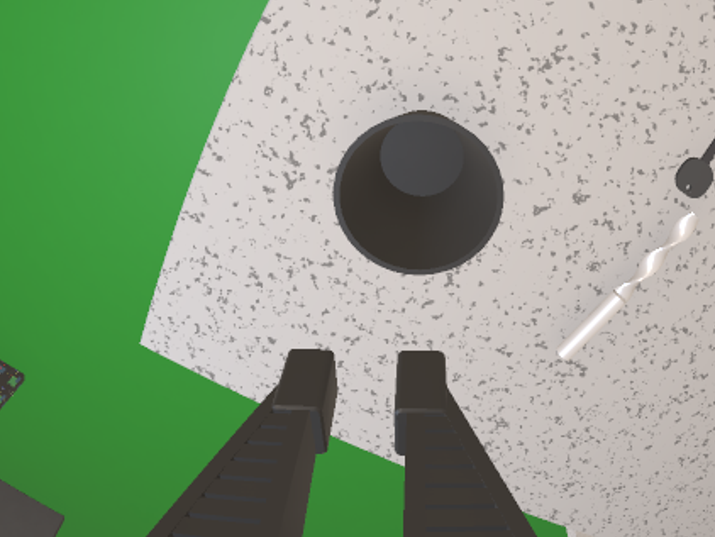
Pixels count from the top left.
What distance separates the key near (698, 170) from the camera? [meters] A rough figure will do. 0.29
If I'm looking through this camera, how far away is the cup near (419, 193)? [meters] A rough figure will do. 0.32
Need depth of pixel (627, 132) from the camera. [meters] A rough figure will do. 0.29
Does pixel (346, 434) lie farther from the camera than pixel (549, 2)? yes
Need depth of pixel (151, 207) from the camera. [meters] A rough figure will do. 1.42
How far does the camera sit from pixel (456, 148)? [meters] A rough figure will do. 0.31
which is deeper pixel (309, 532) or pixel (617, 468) pixel (309, 532)
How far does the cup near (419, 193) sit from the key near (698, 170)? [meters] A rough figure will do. 0.18
